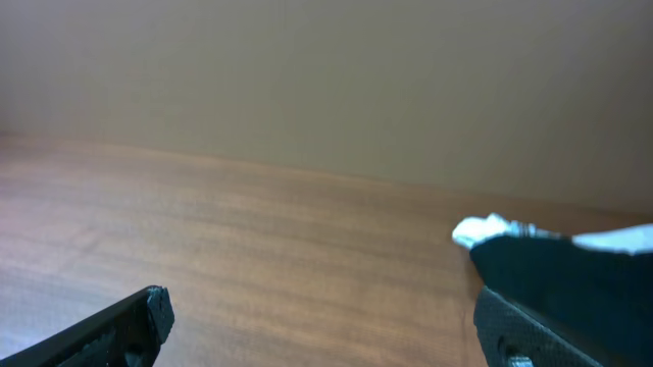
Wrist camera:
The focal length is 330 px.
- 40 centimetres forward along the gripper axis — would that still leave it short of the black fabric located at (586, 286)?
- nope
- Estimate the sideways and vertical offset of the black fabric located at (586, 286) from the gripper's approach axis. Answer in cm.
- 27.4 centimetres to the right and 17.1 centimetres down
